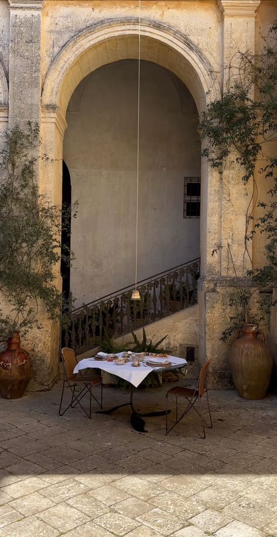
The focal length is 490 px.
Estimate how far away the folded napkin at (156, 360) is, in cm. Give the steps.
Edges: (145, 361), (170, 361)
Physical span ≈ 32.6 cm
Span in the image = 170 - 145 = 25 px
Depth = focal length * physical span / span in the image = 490 * 32.6 / 25 = 639.0 cm
